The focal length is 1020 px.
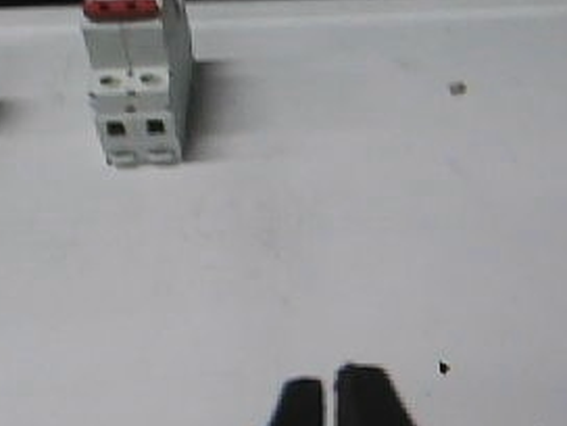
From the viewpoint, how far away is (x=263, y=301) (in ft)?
1.34

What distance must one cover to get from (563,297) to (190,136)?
0.19 m

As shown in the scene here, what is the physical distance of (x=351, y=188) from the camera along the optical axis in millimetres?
450

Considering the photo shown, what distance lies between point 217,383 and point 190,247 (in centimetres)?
7.2

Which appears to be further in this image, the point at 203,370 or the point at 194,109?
the point at 194,109

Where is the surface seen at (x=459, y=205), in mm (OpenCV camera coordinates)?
(76, -3, 437)

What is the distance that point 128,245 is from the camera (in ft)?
1.43

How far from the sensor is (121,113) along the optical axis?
451 millimetres

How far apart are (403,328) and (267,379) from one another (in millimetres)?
55

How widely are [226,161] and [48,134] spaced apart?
0.09 metres

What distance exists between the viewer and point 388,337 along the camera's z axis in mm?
389

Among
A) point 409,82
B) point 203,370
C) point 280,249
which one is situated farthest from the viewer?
point 409,82

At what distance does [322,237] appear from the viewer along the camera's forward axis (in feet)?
1.41

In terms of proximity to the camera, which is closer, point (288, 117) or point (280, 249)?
point (280, 249)

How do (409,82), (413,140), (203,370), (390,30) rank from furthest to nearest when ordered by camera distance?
(390,30) → (409,82) → (413,140) → (203,370)

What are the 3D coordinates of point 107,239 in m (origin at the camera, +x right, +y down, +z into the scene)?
(-0.074, 0.011, 0.439)

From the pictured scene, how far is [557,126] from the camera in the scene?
471mm

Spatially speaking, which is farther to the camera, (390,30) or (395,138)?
(390,30)

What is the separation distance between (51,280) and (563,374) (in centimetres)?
20.6

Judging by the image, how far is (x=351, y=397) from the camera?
10.8cm

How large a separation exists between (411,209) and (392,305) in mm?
55

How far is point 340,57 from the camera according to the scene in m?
0.52

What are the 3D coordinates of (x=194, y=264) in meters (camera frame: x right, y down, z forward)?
(-0.036, 0.021, 0.425)
